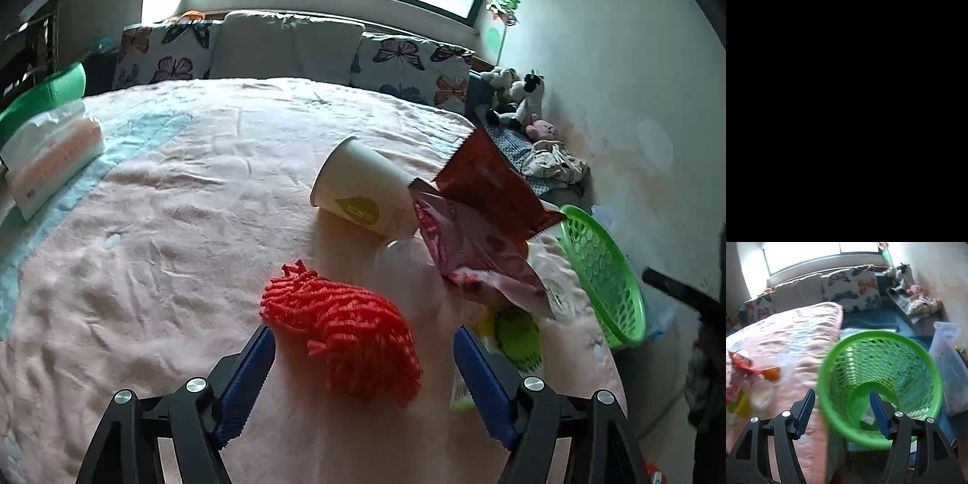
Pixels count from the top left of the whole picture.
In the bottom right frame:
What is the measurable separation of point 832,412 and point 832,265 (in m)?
1.98

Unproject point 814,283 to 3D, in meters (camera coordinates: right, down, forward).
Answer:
(-0.311, -0.783, 0.905)

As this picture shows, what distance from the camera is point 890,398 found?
40.7 centimetres

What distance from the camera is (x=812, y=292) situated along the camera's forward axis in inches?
37.48

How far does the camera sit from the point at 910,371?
0.971 feet

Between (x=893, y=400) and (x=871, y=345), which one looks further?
(x=893, y=400)

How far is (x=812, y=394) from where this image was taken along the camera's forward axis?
4.14 inches

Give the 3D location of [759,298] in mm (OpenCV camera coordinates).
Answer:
(-1027, -771, 889)

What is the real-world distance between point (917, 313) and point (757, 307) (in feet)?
5.34

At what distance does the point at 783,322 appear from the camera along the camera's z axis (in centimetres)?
43.6

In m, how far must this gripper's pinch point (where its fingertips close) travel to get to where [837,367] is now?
0.15

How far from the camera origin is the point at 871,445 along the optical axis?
139 millimetres

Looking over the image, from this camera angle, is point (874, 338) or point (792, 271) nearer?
point (874, 338)

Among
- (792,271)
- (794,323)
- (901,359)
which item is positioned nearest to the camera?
(901,359)

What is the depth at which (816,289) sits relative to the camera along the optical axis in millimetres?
937

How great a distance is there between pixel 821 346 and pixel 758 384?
18.5cm

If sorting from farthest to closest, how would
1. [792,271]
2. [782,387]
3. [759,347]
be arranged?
[792,271], [759,347], [782,387]

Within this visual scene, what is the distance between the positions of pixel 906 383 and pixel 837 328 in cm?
27.9

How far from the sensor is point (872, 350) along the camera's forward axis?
0.32 meters

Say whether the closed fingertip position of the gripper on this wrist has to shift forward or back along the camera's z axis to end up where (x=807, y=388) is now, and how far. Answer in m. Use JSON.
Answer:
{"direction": "forward", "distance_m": 0.084}

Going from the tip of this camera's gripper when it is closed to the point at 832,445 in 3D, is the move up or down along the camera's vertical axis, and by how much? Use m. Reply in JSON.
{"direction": "down", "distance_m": 0.119}

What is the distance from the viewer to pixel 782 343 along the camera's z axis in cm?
32.9

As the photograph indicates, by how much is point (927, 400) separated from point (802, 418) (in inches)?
10.16

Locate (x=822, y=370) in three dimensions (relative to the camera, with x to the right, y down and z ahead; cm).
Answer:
(-4.8, 1.5, 22.5)

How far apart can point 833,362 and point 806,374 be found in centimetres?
6.5

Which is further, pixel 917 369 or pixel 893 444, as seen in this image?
pixel 917 369

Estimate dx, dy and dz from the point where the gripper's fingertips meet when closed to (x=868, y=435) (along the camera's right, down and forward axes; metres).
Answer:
(0.043, 0.093, 0.043)
